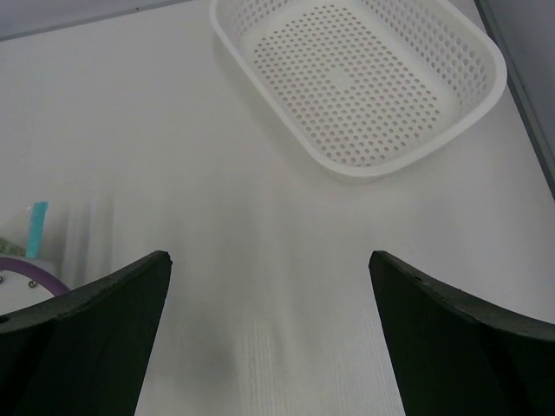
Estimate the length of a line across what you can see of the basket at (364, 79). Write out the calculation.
Physical span ≈ 26.1 cm
Opposite edges: (257, 88), (504, 88)
Span in the image = 504 − 257 = 247 px
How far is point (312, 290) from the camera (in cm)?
39.4
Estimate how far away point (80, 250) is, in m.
0.453
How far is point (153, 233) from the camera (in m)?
0.446
